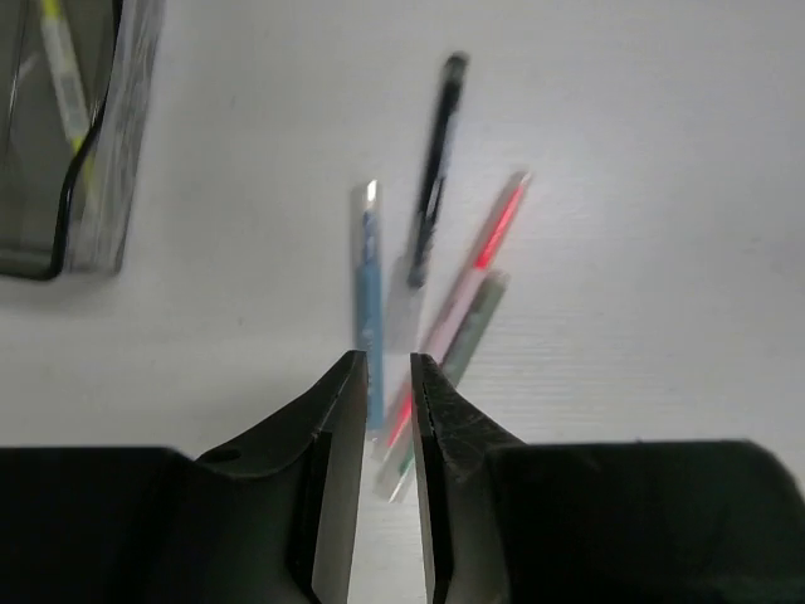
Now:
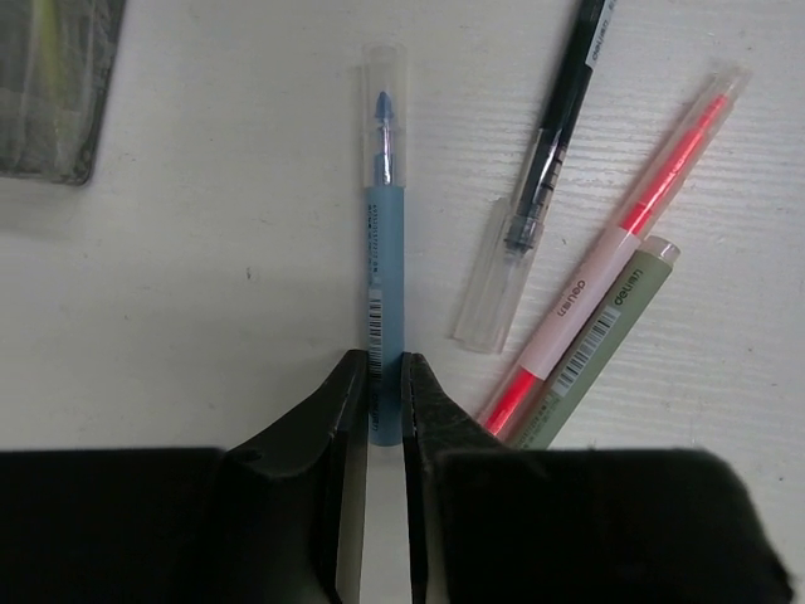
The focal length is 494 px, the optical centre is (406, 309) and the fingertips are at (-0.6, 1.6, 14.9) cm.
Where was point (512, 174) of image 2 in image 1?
[405, 240]
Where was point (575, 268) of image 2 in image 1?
[450, 294]
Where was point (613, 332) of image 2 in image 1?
[476, 331]
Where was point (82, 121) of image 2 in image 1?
[118, 234]
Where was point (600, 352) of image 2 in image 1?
[470, 344]
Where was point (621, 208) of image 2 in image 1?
[473, 254]
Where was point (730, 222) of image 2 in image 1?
[536, 257]
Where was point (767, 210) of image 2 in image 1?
[556, 248]
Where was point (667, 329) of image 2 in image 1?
[509, 325]
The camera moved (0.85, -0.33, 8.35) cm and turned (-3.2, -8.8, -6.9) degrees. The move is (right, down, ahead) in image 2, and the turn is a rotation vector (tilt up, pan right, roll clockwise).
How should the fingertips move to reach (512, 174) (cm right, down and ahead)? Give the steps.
Same point in image 1: (405, 240)
Lens distortion: small
With the camera's turn undone = (405, 240) rotated by (3.2, 8.8, 6.9) degrees = (492, 216)
Parallax in y = 216 − 174 = 42 px
Pixels from centre = 216 − 309 = -93 px
Depth = (focal length × move down − pixels from centre × move ahead) ÷ parallax = (494 × (-0.33) − (-93) × 8.35) ÷ 42 = (-163.02 − (-776.55)) ÷ 42 = 613.53 ÷ 42 = 14.6 cm
Right of the camera = (x − centre x) × depth ÷ focal length = (512 − 406) × 14.6 ÷ 494 = 3.1 cm
Down from the camera = (y − centre y) × depth ÷ focal length = (174 − 309) × 14.6 ÷ 494 = -4.0 cm
From the fingertips = (right, down, depth) − fingertips = (3.1, -4.0, 14.6) − (-0.6, 1.6, 14.9) = (3.7, -5.6, -0.3) cm
Between the fingers? no
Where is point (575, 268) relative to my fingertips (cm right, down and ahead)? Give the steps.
Same point in image 1: (450, 294)
Lens distortion: small
With the camera's turn undone = (450, 294) rotated by (3.2, 8.8, 6.9) degrees = (531, 276)
Parallax in x = 531 − 575 = -44 px
Pixels from centre = 531 − 406 = 125 px
Depth = (focal length × move right − pixels from centre × move ahead) ÷ parallax = (494 × 0.85 − 125 × 8.35) ÷ (-44) = (419.9 − 1043.75) ÷ (-44) = -623.85 ÷ (-44) = 14.2 cm
Right of the camera = (x − centre x) × depth ÷ focal length = (575 − 406) × 14.2 ÷ 494 = 4.9 cm
Down from the camera = (y − centre y) × depth ÷ focal length = (268 − 309) × 14.2 ÷ 494 = -1.2 cm
From the fingertips = (right, down, depth) − fingertips = (4.9, -1.2, 14.2) − (-0.6, 1.6, 14.9) = (5.5, -2.8, -0.7) cm
Between the fingers? no
